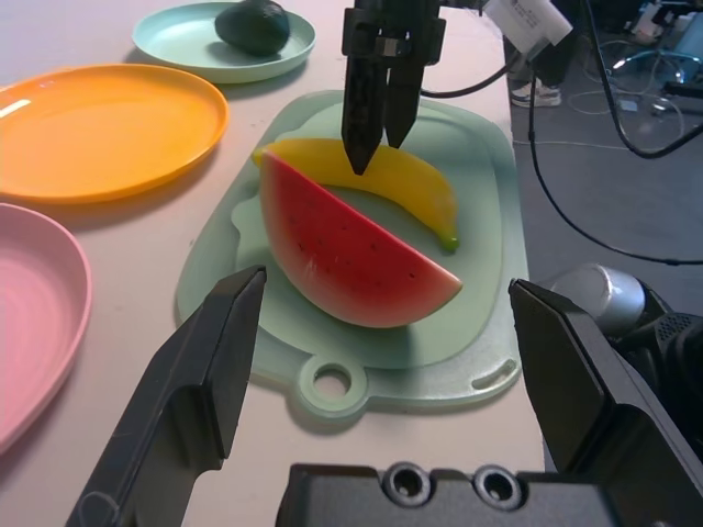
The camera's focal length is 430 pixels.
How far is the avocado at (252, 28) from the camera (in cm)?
48.2
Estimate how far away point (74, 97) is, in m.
0.391
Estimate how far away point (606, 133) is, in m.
2.092
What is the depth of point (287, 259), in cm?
25.3
